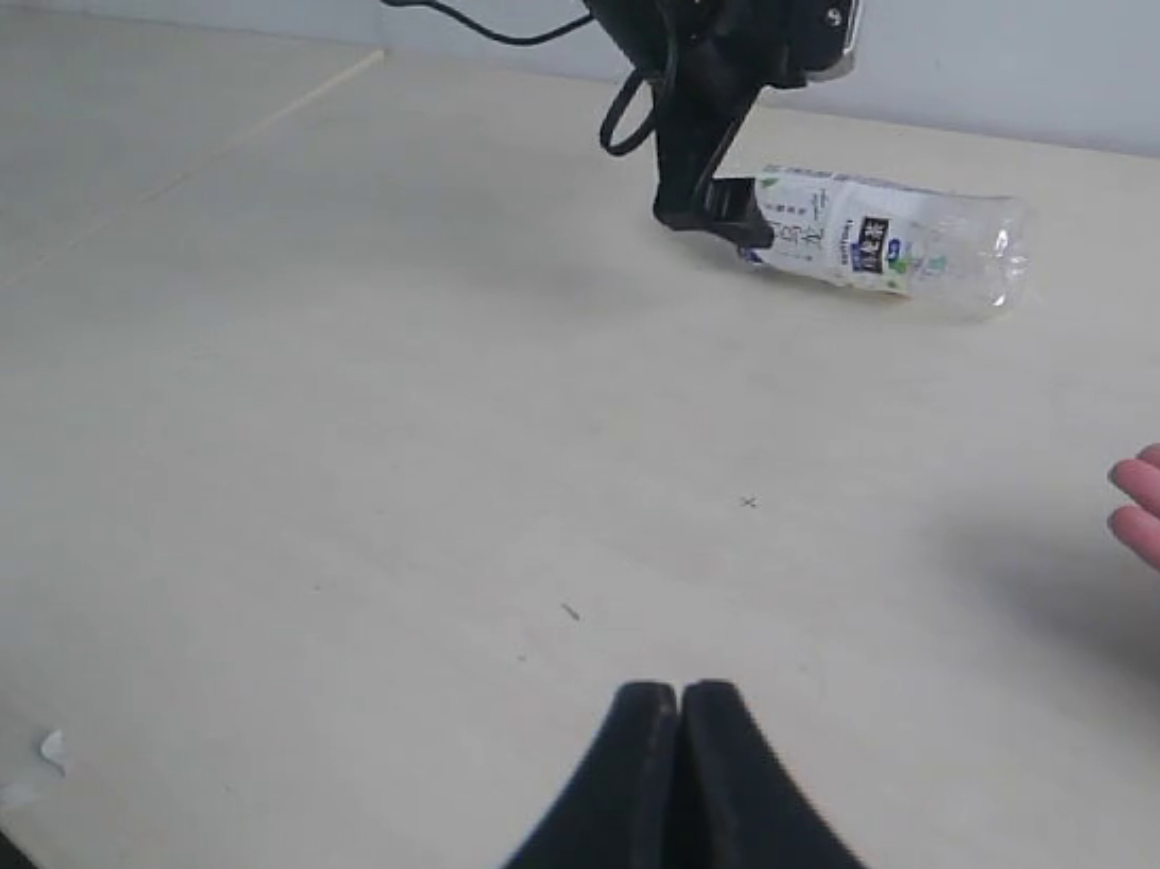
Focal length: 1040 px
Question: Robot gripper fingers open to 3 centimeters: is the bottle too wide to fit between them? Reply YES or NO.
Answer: YES

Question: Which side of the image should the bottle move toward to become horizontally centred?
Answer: left

